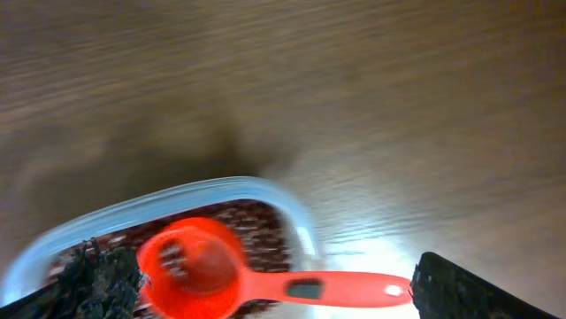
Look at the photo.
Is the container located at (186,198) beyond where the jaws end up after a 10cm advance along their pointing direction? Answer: nope
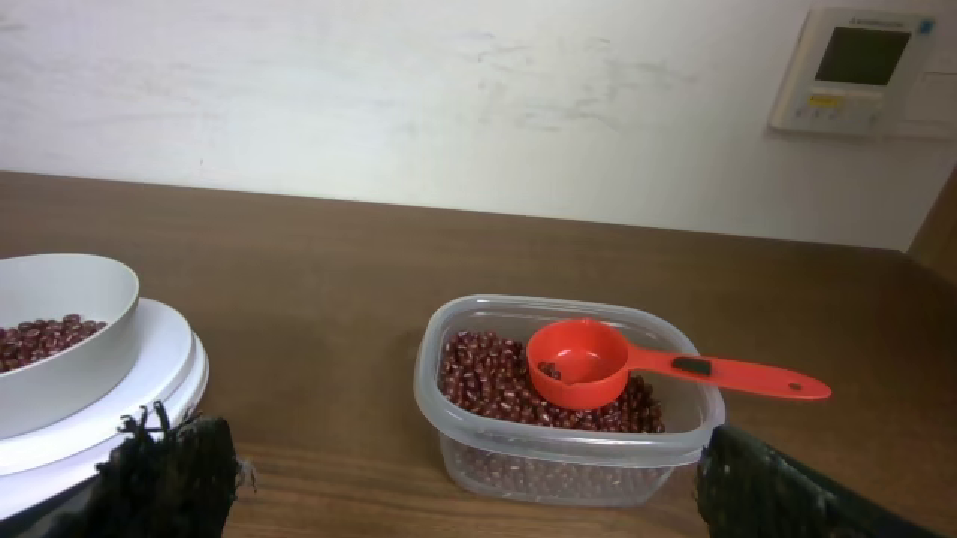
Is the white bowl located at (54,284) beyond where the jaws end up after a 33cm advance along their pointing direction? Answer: nope
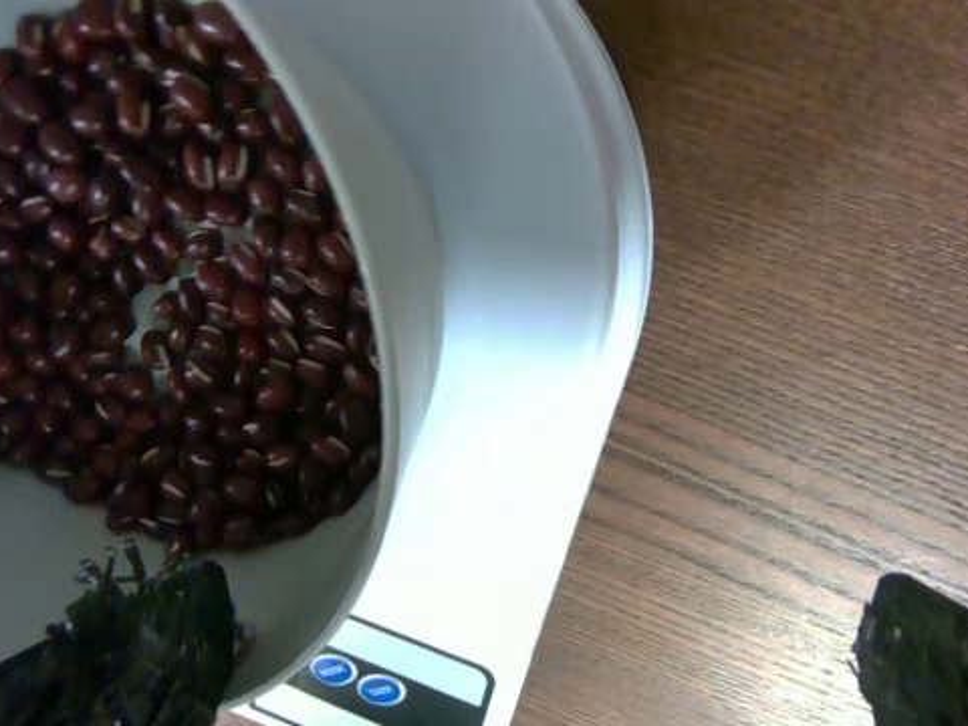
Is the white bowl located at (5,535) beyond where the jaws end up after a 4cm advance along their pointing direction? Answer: nope
